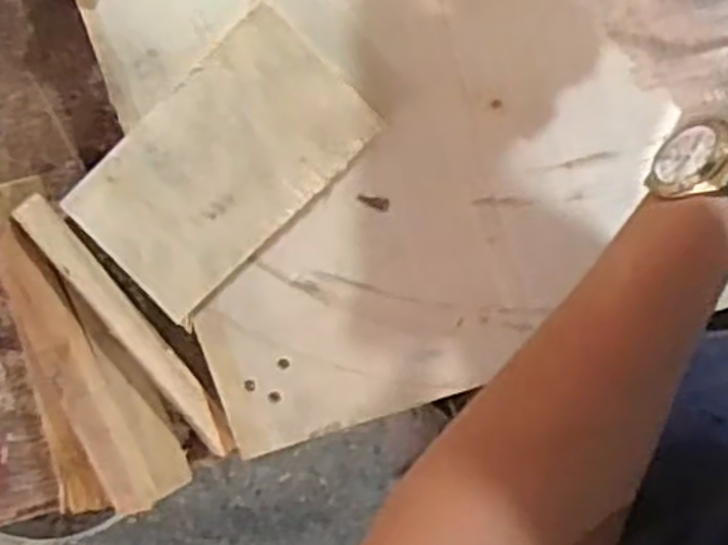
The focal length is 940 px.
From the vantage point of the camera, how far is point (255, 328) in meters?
0.517

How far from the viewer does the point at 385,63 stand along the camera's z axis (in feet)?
1.624

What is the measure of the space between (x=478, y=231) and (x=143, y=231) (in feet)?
0.592

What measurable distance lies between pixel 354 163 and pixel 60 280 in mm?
174

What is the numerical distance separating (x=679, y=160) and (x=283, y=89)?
0.650 ft

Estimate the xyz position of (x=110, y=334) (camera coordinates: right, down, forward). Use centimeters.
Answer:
(-14.5, 3.6, 52.6)

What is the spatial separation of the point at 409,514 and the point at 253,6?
0.269m

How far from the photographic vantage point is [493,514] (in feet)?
1.141

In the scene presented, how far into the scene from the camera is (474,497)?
347 millimetres

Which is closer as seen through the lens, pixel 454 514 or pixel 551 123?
pixel 454 514

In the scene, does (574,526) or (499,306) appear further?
(499,306)

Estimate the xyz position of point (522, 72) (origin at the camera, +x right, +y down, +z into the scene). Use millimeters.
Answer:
(82, -106, 505)

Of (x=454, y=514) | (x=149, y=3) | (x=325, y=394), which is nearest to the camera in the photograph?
(x=454, y=514)

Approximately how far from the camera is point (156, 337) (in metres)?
0.517

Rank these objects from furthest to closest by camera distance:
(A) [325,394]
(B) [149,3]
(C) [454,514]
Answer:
(A) [325,394] > (B) [149,3] > (C) [454,514]

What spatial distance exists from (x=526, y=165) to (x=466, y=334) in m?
0.097

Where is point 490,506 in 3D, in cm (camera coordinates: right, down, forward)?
(4.6, 8.5, 34.8)

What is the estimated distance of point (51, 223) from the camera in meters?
0.489

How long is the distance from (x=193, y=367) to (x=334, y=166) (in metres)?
0.142

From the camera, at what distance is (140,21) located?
1.581ft

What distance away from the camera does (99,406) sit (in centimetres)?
51.8

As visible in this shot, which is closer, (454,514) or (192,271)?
(454,514)

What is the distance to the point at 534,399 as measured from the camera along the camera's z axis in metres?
0.367
